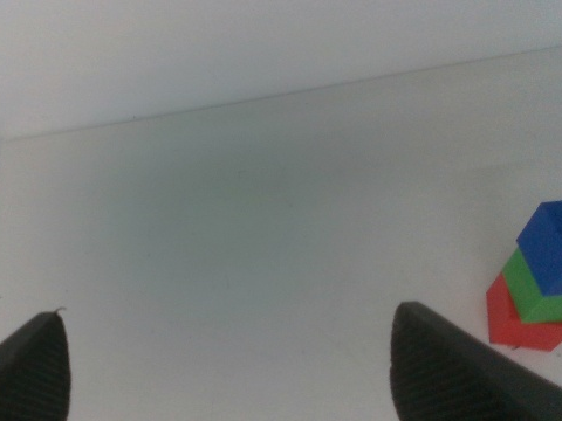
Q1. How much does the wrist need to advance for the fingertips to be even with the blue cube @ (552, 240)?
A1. 23.8 cm.

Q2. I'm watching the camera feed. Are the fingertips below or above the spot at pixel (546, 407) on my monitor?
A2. Above.

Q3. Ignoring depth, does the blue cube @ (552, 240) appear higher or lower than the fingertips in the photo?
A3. Higher.

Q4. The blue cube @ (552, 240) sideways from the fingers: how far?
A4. 23.3 cm right.

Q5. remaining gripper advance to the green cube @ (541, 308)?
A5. 25.5 cm.

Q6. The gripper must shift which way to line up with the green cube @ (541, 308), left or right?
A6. Right.

